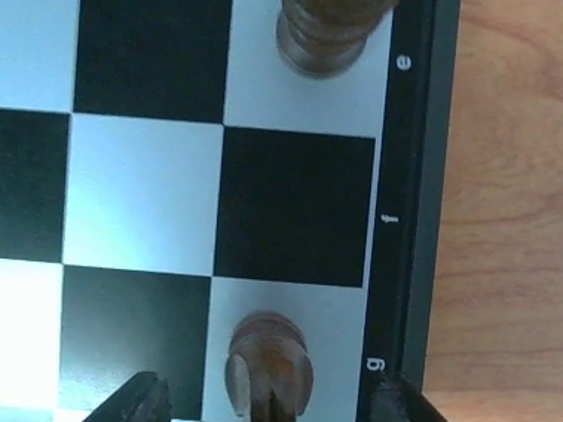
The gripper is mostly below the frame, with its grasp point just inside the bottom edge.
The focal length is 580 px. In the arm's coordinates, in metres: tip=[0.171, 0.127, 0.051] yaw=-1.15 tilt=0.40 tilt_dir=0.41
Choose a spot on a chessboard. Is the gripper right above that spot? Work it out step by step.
Chessboard: at (66, 161)
Spot straight below the gripper: (276, 410)
Offset right in the image: about -0.044 m
Offset up in the image: about 0.042 m
Image right, in the arm's axes = (cos(yaw), sin(yaw)) = (cos(-1.15), sin(-1.15)) = (0.408, -0.913)
Image up, in the arm's axes = (-sin(yaw), cos(yaw)) = (0.913, 0.408)
Move = offset right * image right + offset up * image up = -0.044 * (0.408, -0.913) + 0.042 * (0.913, 0.408) = (0.020, 0.057) m
New position = tip + move = (0.171, 0.127) + (0.020, 0.057) = (0.191, 0.184) m
Length of the move = sqrt(0.020^2 + 0.057^2) = 0.060 m
Lined up (within 0.02 m)? 0.060 >= 0.02, so no
